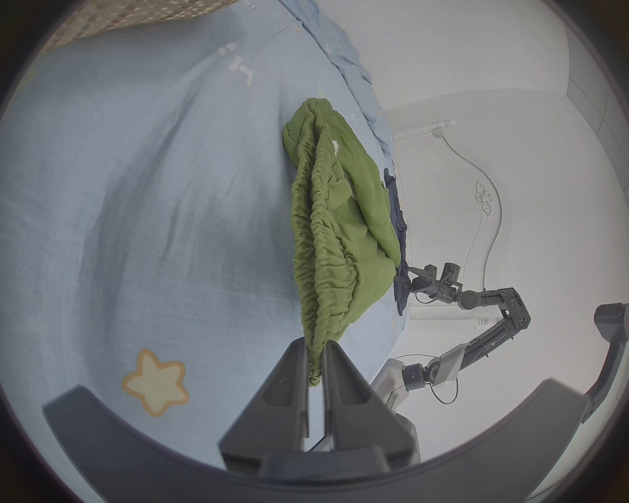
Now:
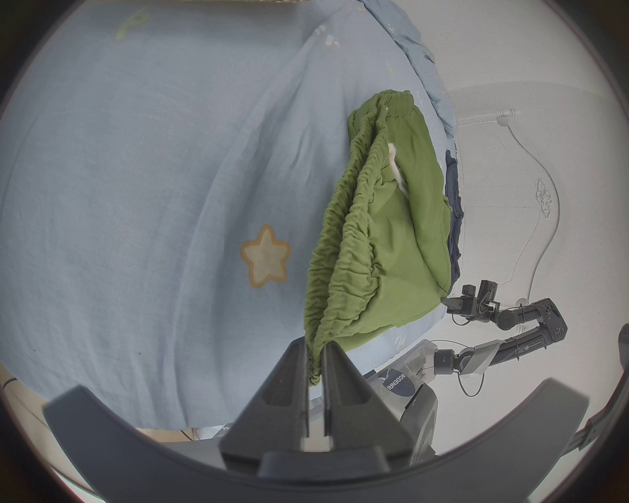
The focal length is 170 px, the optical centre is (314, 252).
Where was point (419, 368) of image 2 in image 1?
[390, 391]
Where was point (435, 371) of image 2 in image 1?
[407, 388]
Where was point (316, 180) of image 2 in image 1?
[204, 265]
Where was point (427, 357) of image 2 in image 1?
[395, 377]
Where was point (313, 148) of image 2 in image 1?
[195, 219]
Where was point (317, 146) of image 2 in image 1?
[201, 214]
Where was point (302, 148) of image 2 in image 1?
[176, 224]
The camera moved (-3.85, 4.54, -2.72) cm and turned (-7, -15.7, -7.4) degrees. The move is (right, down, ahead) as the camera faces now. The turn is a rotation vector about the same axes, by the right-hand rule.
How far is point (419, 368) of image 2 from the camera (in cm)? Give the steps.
Match in image 1: (390, 391)
Lens distortion: too large to triangulate
Depth ≈ 38.3 cm
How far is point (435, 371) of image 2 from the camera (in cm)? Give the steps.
Match in image 1: (407, 388)
Lens distortion: too large to triangulate
Depth ≈ 39.3 cm
